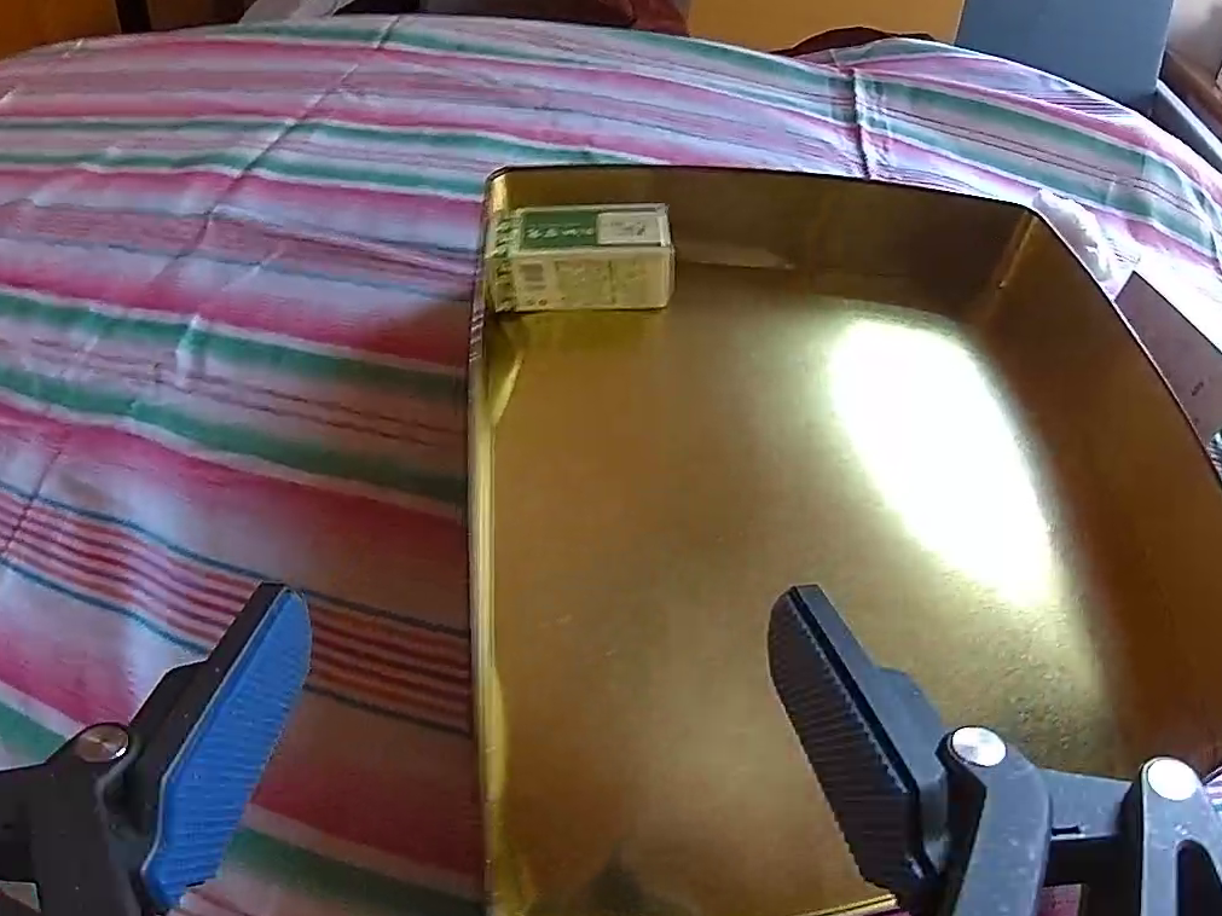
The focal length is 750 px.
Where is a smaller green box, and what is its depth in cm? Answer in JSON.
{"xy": [550, 258], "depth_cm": 28.5}
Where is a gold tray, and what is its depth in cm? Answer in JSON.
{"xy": [886, 393], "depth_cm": 29.0}
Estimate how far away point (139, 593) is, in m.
0.215
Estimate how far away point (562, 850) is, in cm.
17.4
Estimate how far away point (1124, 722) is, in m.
0.187
